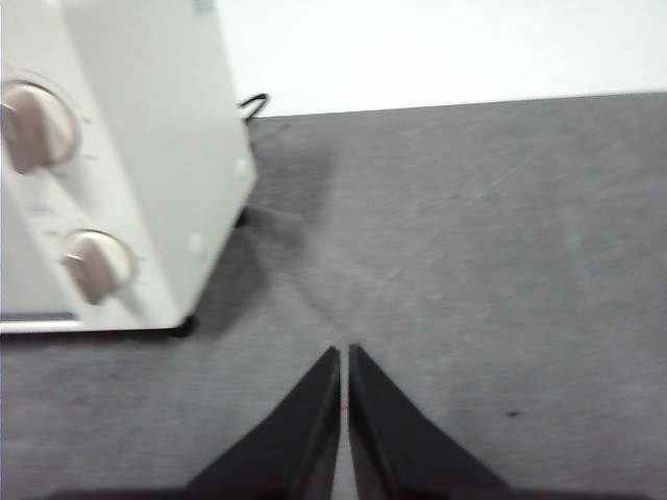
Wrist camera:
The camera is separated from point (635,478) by 203 millimetres.
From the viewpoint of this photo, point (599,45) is 598 millimetres away.
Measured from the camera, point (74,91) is 203 millimetres away.
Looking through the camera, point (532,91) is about 638 millimetres away.
